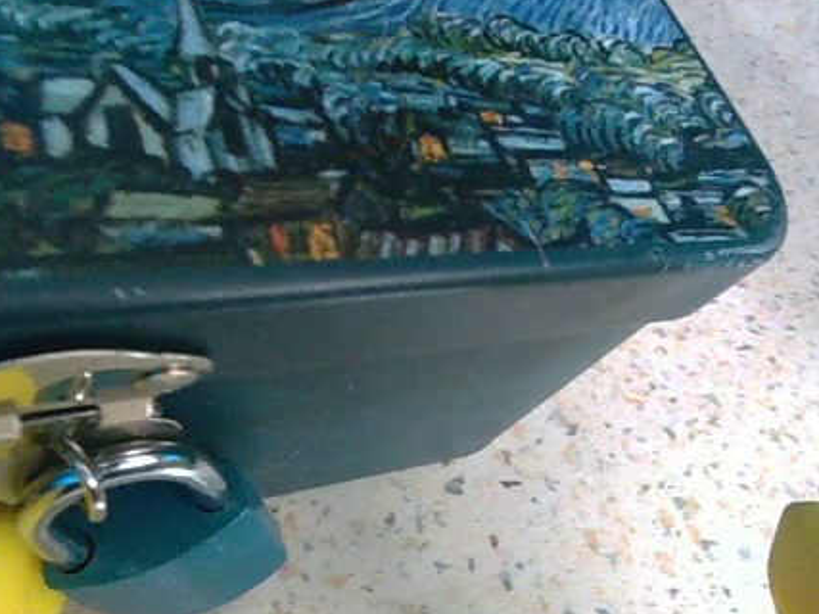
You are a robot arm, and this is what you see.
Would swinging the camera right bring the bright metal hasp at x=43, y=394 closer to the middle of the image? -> no
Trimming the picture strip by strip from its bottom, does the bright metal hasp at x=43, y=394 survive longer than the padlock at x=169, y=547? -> yes
